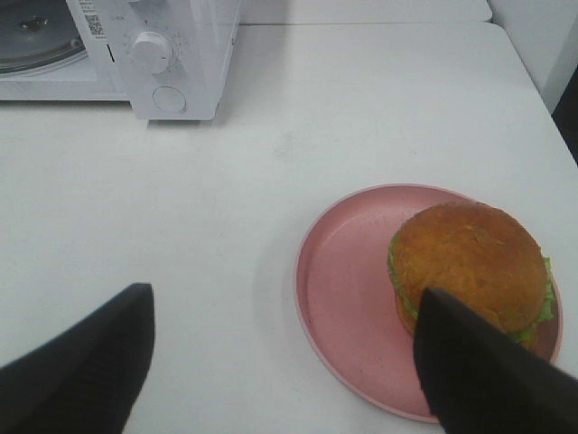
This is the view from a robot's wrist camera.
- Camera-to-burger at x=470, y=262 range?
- 28.1 cm
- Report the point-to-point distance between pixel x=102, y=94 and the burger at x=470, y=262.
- 42.0 cm
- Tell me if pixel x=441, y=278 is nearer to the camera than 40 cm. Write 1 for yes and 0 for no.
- 1
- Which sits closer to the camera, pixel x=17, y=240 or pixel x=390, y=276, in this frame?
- Pixel x=390, y=276
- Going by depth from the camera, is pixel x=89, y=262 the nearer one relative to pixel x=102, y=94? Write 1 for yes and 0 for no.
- 1
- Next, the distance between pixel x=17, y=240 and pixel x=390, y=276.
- 35.3 cm
